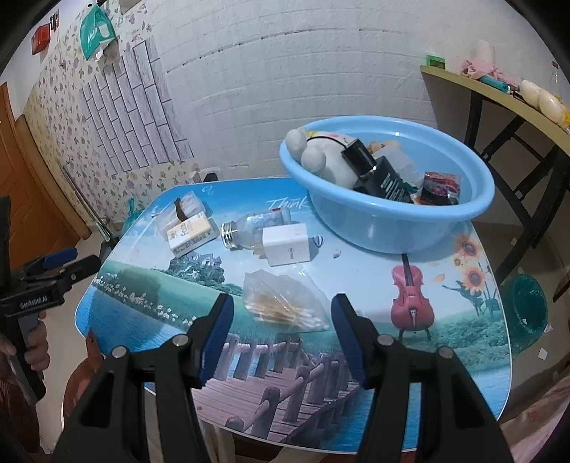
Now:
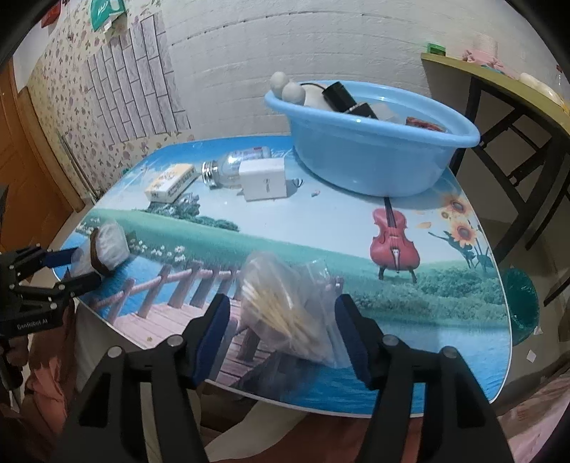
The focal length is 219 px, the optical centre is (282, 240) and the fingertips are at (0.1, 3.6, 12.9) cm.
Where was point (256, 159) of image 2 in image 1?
[277, 224]
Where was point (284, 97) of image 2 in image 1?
[304, 163]
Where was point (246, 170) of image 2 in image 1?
[270, 240]
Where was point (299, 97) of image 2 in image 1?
[319, 166]
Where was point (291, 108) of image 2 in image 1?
[313, 181]
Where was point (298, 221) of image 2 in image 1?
[323, 288]
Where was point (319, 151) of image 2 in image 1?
[338, 214]
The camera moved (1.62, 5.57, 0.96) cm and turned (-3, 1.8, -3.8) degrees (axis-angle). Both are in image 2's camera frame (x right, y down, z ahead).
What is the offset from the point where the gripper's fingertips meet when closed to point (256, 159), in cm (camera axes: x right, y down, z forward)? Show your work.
In image 1: (277, 224)
Lens distortion: too large to triangulate
Depth ≈ 22.5 cm
Right of the camera ≈ -2.8 cm
Down from the camera ≈ -8.8 cm
From the fingertips = (right, down, depth) - fingertips = (-2.8, -8.8, 22.5) - (0.1, 3.6, 12.9) = (-2.9, -12.4, 9.6) cm
Between the fingers? no
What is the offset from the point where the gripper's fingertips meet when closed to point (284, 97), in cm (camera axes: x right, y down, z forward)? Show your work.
In image 1: (304, 163)
Lens distortion: too large to triangulate
Depth ≈ 16.8 cm
Right of the camera ≈ 0.2 cm
Down from the camera ≈ -13.0 cm
From the fingertips = (right, down, depth) - fingertips = (0.2, -13.0, 16.8) - (0.1, 3.6, 12.9) = (0.1, -16.6, 3.9) cm
Between the fingers? no
